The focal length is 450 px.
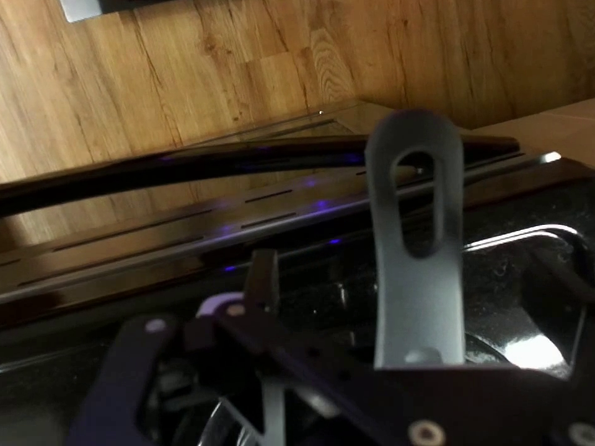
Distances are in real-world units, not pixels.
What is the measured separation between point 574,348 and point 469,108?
3.625 ft

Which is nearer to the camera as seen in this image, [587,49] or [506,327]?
[506,327]

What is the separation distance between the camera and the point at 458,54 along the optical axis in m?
1.08

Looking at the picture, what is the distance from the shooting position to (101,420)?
0.264 ft

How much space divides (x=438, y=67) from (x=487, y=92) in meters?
0.14

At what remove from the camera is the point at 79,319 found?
256 millimetres

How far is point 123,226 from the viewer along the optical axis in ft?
1.22

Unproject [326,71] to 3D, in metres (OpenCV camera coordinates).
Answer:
(0.070, -0.364, 1.090)

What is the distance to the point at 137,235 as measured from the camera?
341mm

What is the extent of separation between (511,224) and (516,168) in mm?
50

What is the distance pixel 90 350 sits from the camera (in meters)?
0.26

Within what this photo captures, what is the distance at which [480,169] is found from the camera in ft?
0.95

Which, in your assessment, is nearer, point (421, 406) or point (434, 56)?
point (421, 406)

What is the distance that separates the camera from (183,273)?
10.25 inches

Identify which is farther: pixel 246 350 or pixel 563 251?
pixel 563 251

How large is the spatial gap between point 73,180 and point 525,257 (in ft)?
0.93

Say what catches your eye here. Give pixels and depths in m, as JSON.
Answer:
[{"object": "floor", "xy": [227, 74], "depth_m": 1.085}]

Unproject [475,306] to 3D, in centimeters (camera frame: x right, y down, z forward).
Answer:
(10.6, 5.0, 26.6)
